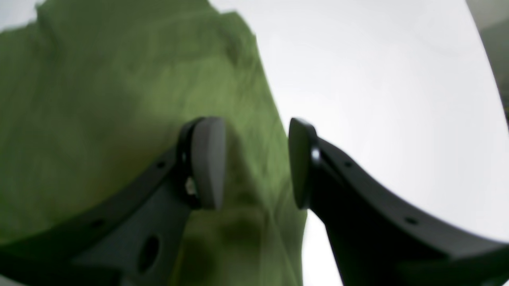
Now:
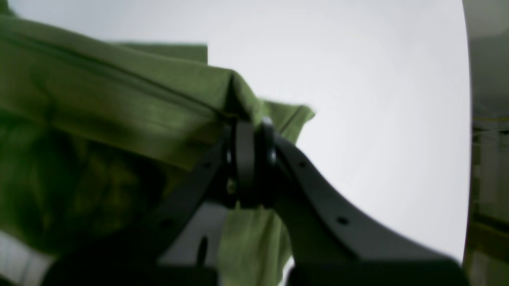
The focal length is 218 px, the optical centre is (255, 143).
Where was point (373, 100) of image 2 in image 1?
[406, 156]
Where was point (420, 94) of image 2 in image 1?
[462, 136]
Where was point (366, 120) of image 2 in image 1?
[403, 182]
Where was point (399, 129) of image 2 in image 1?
[447, 184]
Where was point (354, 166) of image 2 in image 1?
hidden
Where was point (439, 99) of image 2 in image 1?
[488, 137]
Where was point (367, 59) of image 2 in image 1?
[387, 110]
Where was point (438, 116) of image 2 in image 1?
[493, 159]
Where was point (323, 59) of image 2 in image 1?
[336, 121]
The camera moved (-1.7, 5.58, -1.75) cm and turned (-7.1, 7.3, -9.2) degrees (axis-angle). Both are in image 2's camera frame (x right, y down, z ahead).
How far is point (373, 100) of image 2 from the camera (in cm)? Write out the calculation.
In image 1: (406, 156)
Lens distortion: small
Corrected for the turn = (406, 156) rotated by (7.1, -7.3, 9.2) degrees = (366, 149)
Parallax in y = 149 - 100 = 49 px
Pixels from centre = 149 - 143 = 6 px
Depth = (focal length * move down - pixels from centre * move ahead) / parallax = (218 * 5.58 - 6 * (-1.75)) / 49 = (1216.44 - (-10.5)) / 49 = 1226.94 / 49 = 25.0 cm
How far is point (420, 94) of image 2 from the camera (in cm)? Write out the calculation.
In image 1: (462, 136)
Lens distortion: small
Corrected for the turn = (462, 136) rotated by (7.1, -7.3, 9.2) degrees = (416, 139)
Parallax in y = 139 - 94 = 45 px
Pixels from centre = 139 - 143 = -4 px
Depth = (focal length * move down - pixels from centre * move ahead) / parallax = (218 * 5.58 - (-4) * (-1.75)) / 45 = (1216.44 - 7) / 45 = 1209.44 / 45 = 26.9 cm
